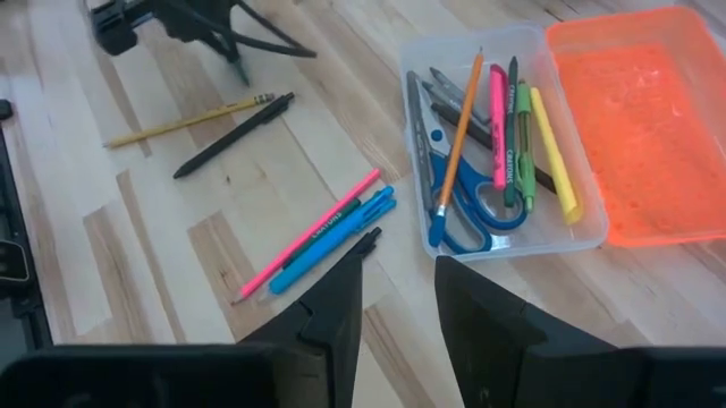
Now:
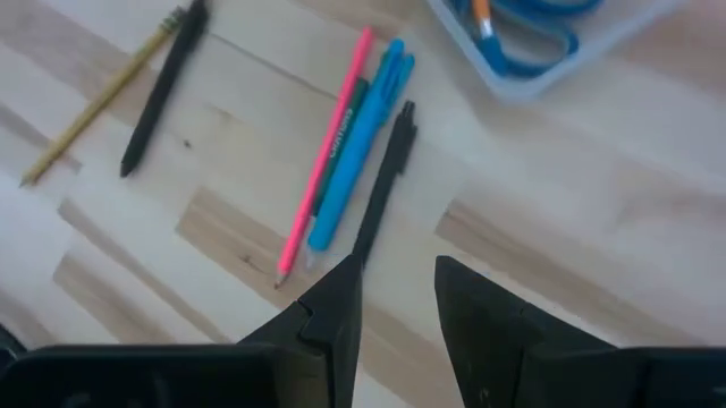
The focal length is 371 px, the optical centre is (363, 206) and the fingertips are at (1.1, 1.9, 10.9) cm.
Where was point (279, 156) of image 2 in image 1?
[281, 219]
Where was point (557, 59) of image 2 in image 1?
[475, 248]
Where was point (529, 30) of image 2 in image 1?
[468, 222]
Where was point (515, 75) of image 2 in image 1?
[445, 245]
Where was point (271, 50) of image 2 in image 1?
[314, 150]
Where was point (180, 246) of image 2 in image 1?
[184, 242]
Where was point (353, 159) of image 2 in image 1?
[325, 246]
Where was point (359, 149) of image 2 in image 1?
[332, 241]
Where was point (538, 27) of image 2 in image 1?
[471, 224]
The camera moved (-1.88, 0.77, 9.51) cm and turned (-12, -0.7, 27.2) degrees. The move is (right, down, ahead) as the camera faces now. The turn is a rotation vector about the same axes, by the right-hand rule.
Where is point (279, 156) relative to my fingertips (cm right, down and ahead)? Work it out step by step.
Same point in image 1: (281, 219)
Lens distortion: small
Corrected for the turn = (281, 219) rotated by (12, 0.7, -27.2) degrees = (282, 179)
Shift in y = 179 − 156 = 23 px
Pixels from centre = 179 − 206 = -27 px
Depth = (focal length × move down − pixels from centre × move ahead) / shift = (371 × 0.77 − (-27) × 9.51) / 23 = (285.67 − (-256.77)) / 23 = 542.44 / 23 = 23.6 cm
Right of the camera = (x − centre x) × depth / focal length = (279 − 363) × 23.6 / 371 = -5.3 cm
Down from the camera = (y − centre y) × depth / focal length = (156 − 206) × 23.6 / 371 = -3.2 cm
Offset = (right, down, depth) − fingertips = (-5.3, -3.2, 23.6) − (1.1, 1.9, 10.9) = (-6.4, -5.1, 12.7) cm
If I closed now, would that point be between the fingertips? no
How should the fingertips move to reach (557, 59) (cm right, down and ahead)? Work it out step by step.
Same point in image 1: (475, 248)
Lens distortion: small
Corrected for the turn = (475, 248) rotated by (12, 0.7, -27.2) degrees = (470, 115)
Shift in x = 470 − 557 = -87 px
Pixels from centre = 470 − 363 = 107 px
Depth = (focal length × move right − pixels from centre × move ahead) / shift = (371 × (-1.88) − 107 × 9.51) / (-87) = (-697.48 − 1017.57) / (-87) = -1715.05 / (-87) = 19.7 cm
Right of the camera ≈ 10.4 cm
Down from the camera ≈ -7.9 cm
Offset = (right, down, depth) − fingertips = (10.4, -7.9, 19.7) − (1.1, 1.9, 10.9) = (9.3, -9.8, 8.8) cm
If I closed now, would that point be between the fingertips? no
